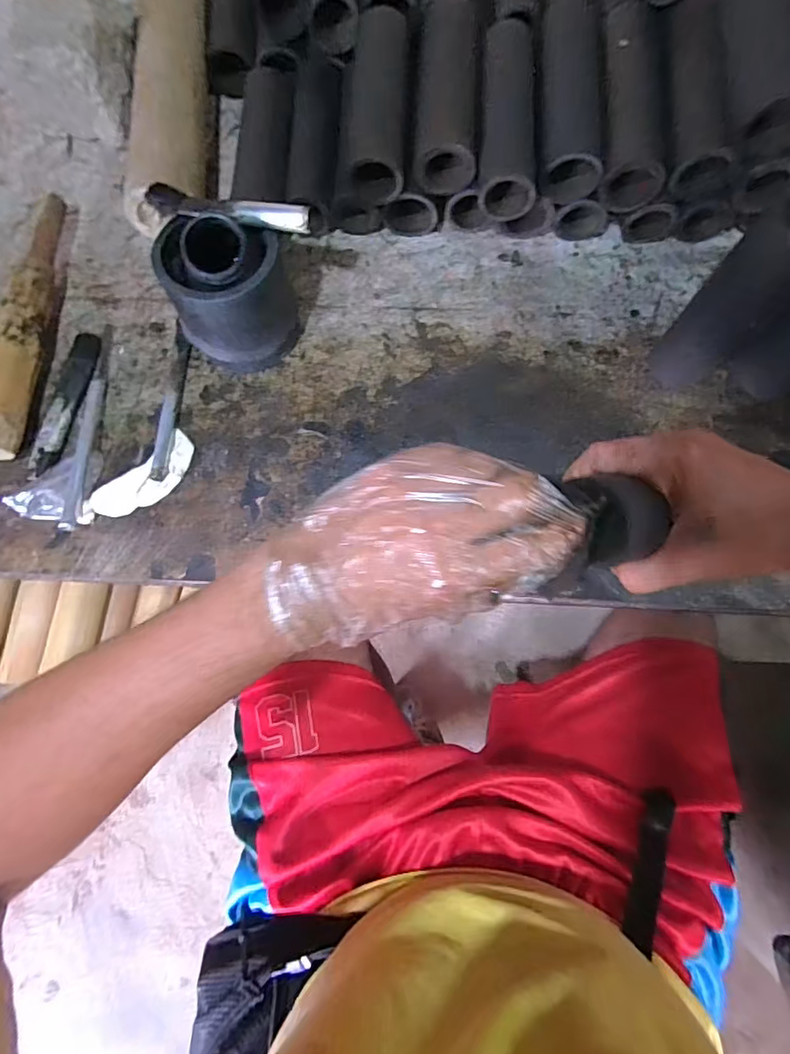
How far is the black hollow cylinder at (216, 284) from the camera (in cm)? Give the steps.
Edge pixels: (225, 218), (226, 367)
True span ≈ 13.3 cm
Span in the image = sqrt((226 - 225)^2 + (367 - 218)^2) = 149 px
Focal length ≈ 510 px
Distance from the camera = focal length * true span / span in the image = 510 * 13.3 / 149 = 45.5 cm
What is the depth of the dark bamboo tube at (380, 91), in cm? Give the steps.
Edge pixels: (383, 2), (374, 204)
True span ≈ 19.3 cm
Span in the image = sqrt((383 - 374)^2 + (204 - 2)^2) = 202 px
Distance from the camera = focal length * true span / span in the image = 510 * 19.3 / 202 = 48.7 cm
